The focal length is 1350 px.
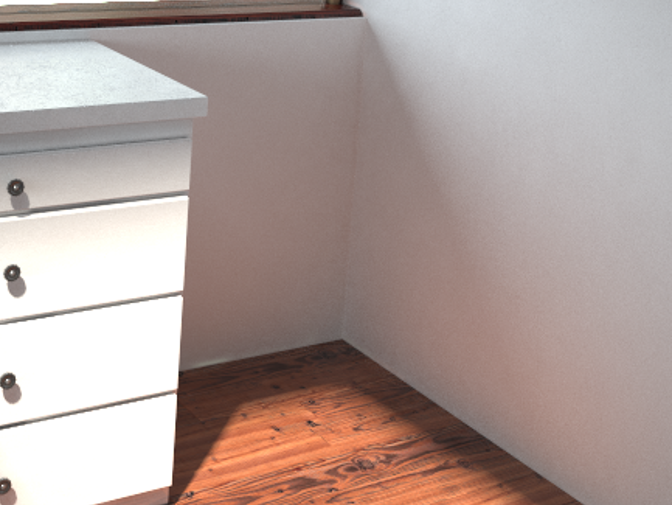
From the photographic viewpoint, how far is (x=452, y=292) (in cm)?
344

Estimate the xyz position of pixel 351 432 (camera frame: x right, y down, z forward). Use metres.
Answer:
(0.04, 0.41, 3.38)

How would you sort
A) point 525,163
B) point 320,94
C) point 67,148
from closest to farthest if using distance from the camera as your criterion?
1. point 67,148
2. point 525,163
3. point 320,94

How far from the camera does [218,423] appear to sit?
133 inches

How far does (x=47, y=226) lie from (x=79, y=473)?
0.53m

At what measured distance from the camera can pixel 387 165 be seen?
3595mm

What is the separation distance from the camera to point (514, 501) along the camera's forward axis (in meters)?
3.14

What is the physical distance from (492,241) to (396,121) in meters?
0.45

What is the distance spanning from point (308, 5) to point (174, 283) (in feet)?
3.58

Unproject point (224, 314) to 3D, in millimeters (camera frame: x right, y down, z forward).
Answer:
(-291, 154, 3637)

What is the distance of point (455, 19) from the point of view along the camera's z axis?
327 centimetres

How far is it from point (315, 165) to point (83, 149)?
1.14 meters

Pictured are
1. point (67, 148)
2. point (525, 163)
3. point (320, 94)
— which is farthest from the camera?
point (320, 94)

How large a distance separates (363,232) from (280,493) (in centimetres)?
87

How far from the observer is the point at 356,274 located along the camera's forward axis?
3786 mm

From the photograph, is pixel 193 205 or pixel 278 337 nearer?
pixel 193 205

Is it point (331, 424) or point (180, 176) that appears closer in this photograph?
point (180, 176)

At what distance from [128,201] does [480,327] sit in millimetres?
1039

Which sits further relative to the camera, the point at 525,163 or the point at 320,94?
the point at 320,94

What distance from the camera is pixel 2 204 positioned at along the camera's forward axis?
254cm

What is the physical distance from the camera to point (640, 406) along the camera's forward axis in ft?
9.69

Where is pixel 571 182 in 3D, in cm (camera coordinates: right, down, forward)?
(52, -15, 302)

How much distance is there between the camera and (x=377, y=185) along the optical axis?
364 centimetres
